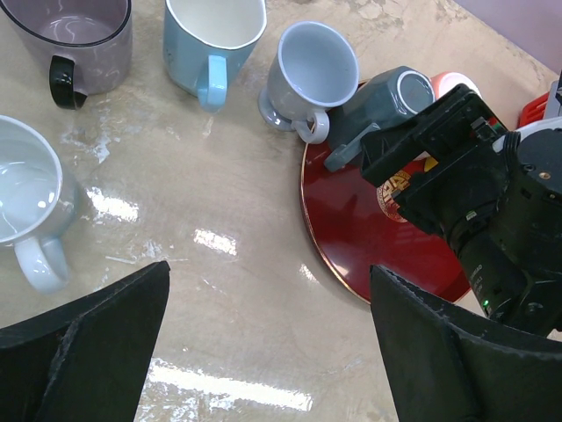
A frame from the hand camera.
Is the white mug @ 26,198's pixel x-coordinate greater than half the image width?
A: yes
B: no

B: no

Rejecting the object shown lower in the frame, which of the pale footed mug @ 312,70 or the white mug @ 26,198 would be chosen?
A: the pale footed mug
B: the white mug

A: the pale footed mug

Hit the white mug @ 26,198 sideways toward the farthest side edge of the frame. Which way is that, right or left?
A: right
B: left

A: right

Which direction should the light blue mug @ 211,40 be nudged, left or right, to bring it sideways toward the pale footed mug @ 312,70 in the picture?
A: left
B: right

B: right

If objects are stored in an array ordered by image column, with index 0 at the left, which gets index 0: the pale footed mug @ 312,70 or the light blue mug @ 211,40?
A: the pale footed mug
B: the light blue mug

B: the light blue mug

